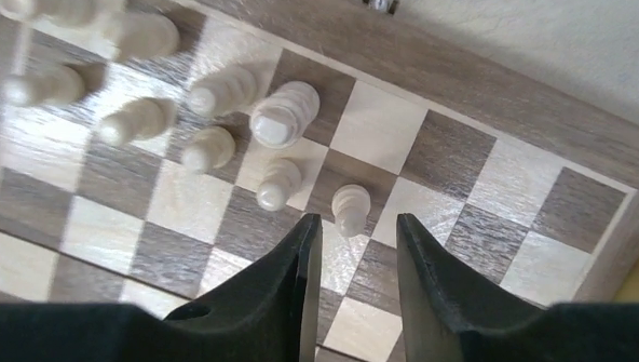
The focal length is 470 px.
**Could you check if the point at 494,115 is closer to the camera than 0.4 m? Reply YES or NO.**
YES.

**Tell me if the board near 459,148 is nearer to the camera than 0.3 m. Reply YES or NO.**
YES.

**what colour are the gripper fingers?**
The gripper fingers are black.

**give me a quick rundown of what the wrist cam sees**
The camera is looking down at a wooden chessboard with a group of cream-coloured pieces toward the upper left. Two dark gripper fingers come in from the bottom, open near one of the pieces. The right side of the board is empty, and the left side of the picture is a bit blurry.

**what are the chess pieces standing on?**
They're standing on a wooden chequered board.

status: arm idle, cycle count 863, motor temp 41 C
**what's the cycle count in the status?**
The cycle count is 863.

